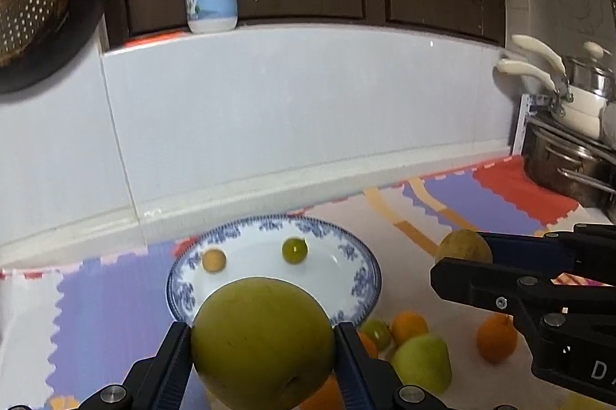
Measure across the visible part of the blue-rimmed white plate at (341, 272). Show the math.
True size ≈ 22.2 cm
Edges: (171, 269), (379, 270)
Size in pixels = √((379 − 171)² + (270 − 269)²) = 208 px
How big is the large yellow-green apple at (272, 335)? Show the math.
True size ≈ 4.7 cm
Edges: (205, 385), (318, 303)
Size in pixels = √((318 − 205)² + (385 − 303)²) = 140 px
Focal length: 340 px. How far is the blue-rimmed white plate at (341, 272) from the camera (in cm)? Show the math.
Distance = focal length × true size / size in pixels = 340 × 22.2 / 208 = 36.3 cm
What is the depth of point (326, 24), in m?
0.393
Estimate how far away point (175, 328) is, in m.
0.113
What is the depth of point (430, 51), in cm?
40.8
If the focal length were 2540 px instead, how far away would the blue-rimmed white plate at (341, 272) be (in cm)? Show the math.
Distance = focal length × true size / size in pixels = 2540 × 22.2 / 208 = 271.1 cm
